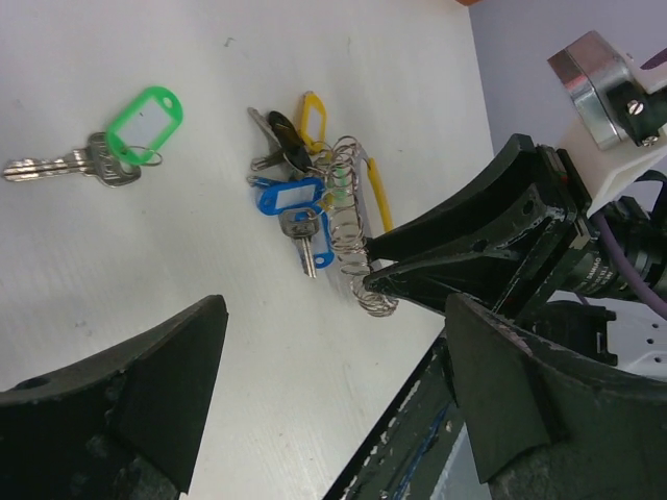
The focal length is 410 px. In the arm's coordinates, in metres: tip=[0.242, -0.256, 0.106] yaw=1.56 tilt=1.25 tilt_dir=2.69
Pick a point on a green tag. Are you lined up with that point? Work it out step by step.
Green tag: at (144, 125)
Spot straight below the gripper: (184, 305)
Error right in the picture ≈ -0.029 m
Error up in the picture ≈ 0.086 m
Picture right, in the arm's axes = (cos(yaw), sin(yaw)) = (cos(1.56), sin(1.56)) = (0.011, 1.000)
Picture up, in the arm's axes = (-sin(yaw), cos(yaw)) = (-1.000, 0.011)
Move = error right × picture right + error up × picture up = -0.029 × (0.011, 1.000) + 0.086 × (-1.000, 0.011) = (-0.086, -0.028) m
New position = tip + move = (0.242, -0.256) + (-0.086, -0.028) = (0.156, -0.284) m
Distance to move = √((-0.086)² + (-0.028)²) = 0.090 m
Lined up (within 0.02 m)? 0.090 ≥ 0.02, so no
